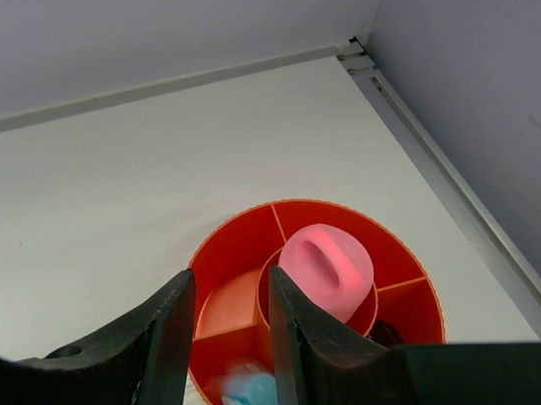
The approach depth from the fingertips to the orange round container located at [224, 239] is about 7.8 centimeters.
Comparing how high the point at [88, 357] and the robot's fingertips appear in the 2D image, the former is lower.
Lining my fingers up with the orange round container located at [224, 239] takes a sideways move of 0.8 centimeters to the left.
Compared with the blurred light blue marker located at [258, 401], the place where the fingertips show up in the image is higher.
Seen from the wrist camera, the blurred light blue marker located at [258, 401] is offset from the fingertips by 1.2 centimeters to the right.
